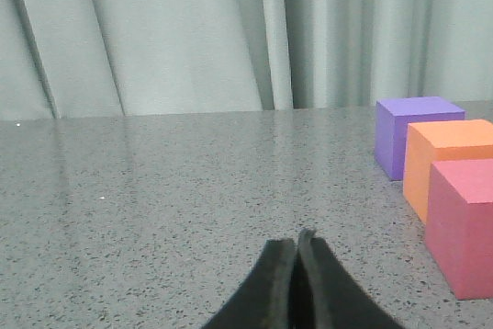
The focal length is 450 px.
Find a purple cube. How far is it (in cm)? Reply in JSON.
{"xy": [397, 113], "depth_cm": 38.3}
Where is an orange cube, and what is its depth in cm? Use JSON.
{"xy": [450, 139], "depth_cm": 30.7}
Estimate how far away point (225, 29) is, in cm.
59.6
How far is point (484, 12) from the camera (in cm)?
60.6
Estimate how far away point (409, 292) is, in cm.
25.2
